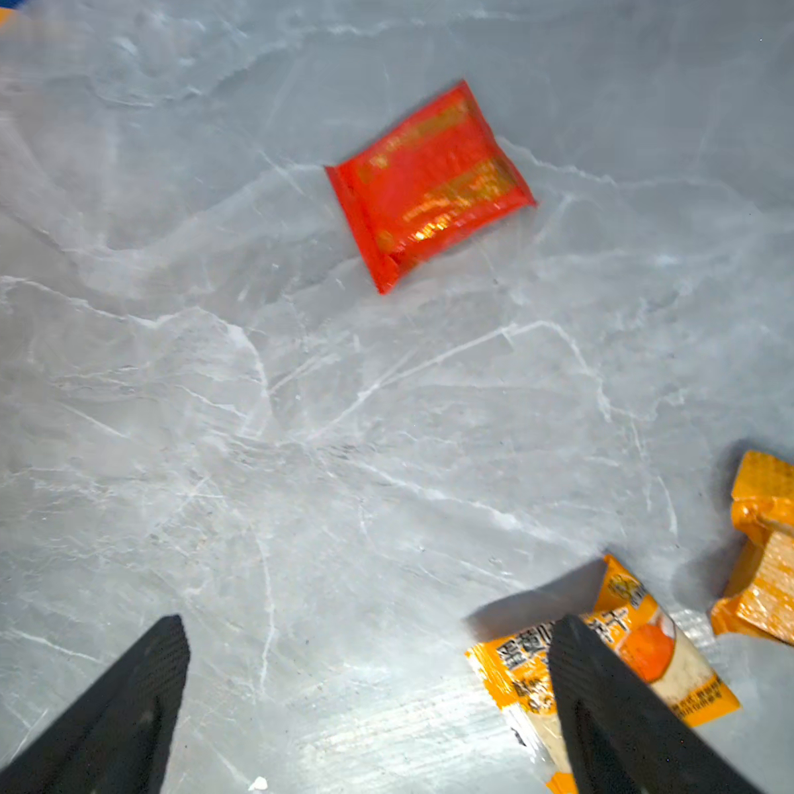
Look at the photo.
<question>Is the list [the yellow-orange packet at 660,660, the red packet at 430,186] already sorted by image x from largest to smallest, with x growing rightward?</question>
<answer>Yes.</answer>
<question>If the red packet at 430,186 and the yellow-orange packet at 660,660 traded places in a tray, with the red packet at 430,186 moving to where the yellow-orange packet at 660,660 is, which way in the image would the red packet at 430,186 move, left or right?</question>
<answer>Right.</answer>
